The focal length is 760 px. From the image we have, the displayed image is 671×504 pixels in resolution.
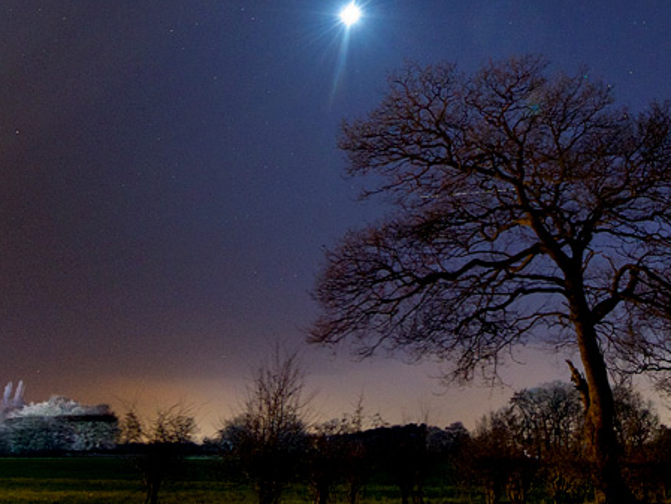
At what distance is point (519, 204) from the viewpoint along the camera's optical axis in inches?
507

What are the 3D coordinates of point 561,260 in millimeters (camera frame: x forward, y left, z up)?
(12786, -4034, -156)

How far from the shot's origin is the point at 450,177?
12906 mm

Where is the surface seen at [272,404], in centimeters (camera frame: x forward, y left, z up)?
(1324, 93, -262)

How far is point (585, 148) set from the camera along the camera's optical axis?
12099mm

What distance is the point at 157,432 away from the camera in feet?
48.1

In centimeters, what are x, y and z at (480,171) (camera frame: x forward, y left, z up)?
(1282, -260, 138)

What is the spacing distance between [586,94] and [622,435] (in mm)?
7746

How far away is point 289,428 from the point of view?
43.3ft

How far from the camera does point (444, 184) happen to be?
42.2 feet

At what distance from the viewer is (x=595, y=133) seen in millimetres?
12138

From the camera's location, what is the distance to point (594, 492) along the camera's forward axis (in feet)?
45.4

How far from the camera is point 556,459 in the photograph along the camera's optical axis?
1372cm

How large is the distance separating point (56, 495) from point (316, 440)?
16828mm
